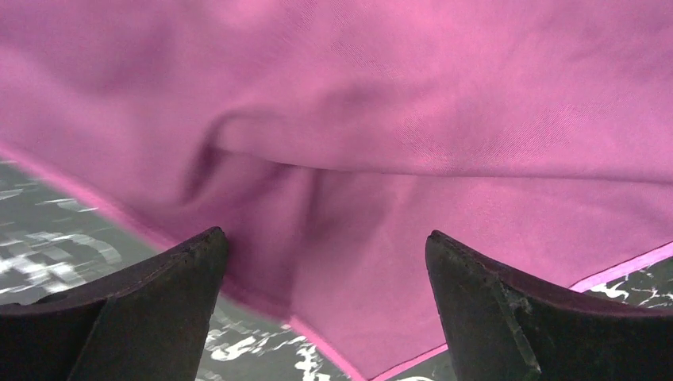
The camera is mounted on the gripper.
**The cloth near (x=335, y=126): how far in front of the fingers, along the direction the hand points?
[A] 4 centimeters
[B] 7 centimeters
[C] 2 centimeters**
A

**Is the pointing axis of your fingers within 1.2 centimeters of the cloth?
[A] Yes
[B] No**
B

